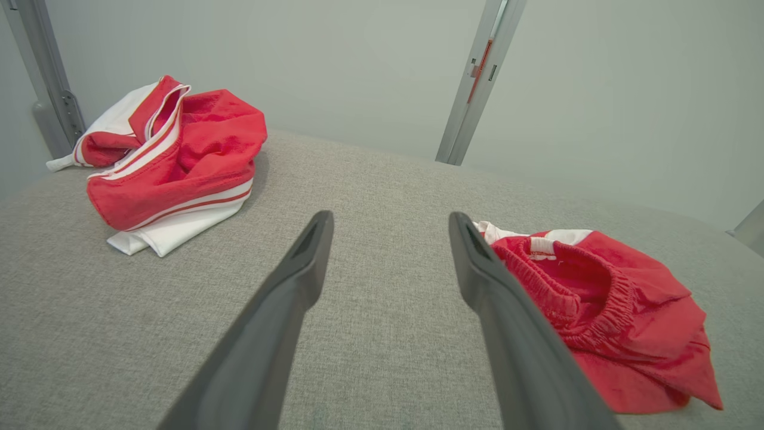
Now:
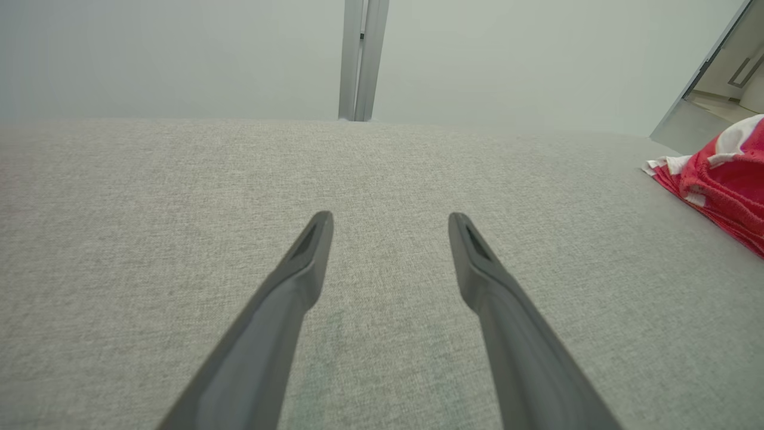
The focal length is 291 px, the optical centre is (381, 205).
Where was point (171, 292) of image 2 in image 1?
[376, 229]
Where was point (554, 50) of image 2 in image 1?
[636, 133]
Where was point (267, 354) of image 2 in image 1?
on the gripper
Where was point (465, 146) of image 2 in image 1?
[537, 196]
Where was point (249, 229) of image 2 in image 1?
[407, 212]
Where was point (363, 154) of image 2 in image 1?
[466, 187]
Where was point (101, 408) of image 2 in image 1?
[357, 262]
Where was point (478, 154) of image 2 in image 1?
[547, 203]
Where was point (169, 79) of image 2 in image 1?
[325, 112]
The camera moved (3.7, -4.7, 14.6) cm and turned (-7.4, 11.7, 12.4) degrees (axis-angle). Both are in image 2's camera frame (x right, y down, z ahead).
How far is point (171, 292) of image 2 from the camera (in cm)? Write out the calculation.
Same point in image 1: (376, 229)
Lens distortion: small
Corrected for the turn = (376, 229) rotated by (7.4, -11.7, -12.4) degrees = (317, 199)
Disparity in x = 317 − 171 = 146 px
Pixels from centre = 317 − 381 = -64 px
Depth = (focal length × move right − pixels from centre × move ahead) / disparity = (291 × 3.7 − (-64) × 14.6) / 146 = (1076.7 − (-934.4)) / 146 = 2011.1 / 146 = 13.8 cm
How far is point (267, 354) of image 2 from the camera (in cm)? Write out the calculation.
Same point in image 1: it moves with the camera, so can't triangulate
Depth by eye ≈ 6.2 cm
